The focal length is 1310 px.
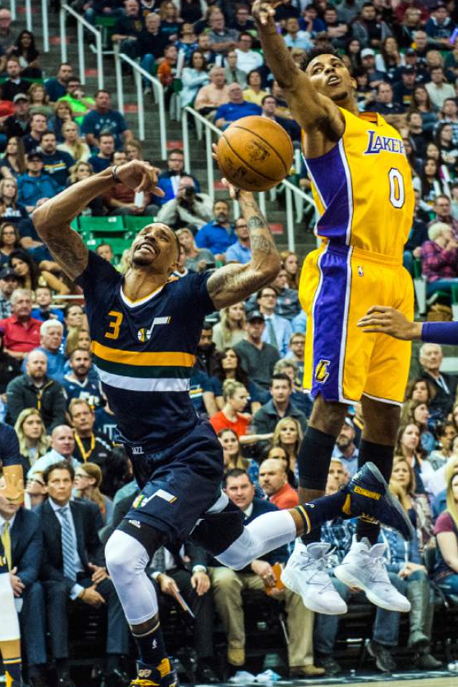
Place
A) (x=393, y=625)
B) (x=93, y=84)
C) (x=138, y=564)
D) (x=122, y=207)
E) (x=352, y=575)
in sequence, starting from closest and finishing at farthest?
(x=138, y=564) < (x=352, y=575) < (x=393, y=625) < (x=122, y=207) < (x=93, y=84)

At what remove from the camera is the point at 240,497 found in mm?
11047

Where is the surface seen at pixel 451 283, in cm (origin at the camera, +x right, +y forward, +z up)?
(276, 1616, 75)

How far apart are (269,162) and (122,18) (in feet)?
45.5

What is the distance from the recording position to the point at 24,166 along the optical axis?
15.8m

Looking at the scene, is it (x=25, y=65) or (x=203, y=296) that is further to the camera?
(x=25, y=65)

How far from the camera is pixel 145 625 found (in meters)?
6.72

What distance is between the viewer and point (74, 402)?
12.1 m

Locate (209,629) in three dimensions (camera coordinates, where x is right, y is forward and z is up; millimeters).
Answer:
(-160, 10810, -2374)

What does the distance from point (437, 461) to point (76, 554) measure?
3943mm

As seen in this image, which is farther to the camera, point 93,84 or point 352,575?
point 93,84

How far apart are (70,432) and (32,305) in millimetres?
2464

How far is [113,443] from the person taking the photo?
12384 millimetres

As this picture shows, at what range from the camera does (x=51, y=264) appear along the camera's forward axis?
14.5 meters

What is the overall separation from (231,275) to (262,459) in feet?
18.2

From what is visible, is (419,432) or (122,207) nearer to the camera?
(419,432)

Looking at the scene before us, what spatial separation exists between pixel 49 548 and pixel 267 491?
2002 mm

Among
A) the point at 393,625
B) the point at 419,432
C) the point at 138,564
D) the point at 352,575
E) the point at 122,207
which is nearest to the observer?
the point at 138,564

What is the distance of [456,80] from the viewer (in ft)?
68.9

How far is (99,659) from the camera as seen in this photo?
10855mm

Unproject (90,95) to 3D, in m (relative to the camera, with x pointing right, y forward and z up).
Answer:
(-2.05, 19.38, 3.67)

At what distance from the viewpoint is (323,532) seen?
11543 millimetres

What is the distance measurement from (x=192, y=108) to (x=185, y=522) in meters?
12.6
